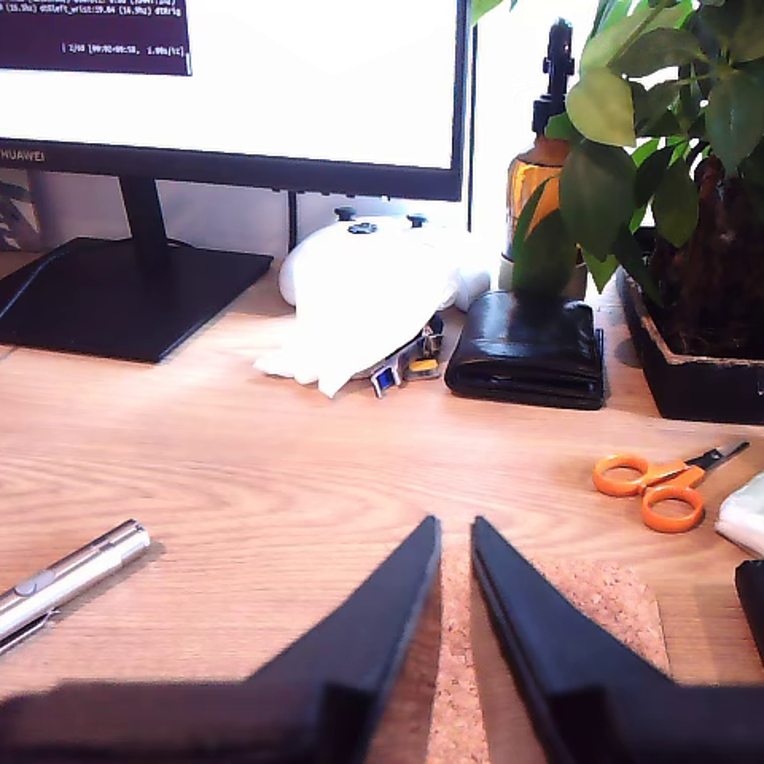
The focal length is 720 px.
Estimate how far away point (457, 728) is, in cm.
24.4
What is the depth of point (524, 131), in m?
0.54
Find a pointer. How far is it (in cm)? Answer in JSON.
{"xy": [35, 597], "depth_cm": 28.1}
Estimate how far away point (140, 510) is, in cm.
34.5
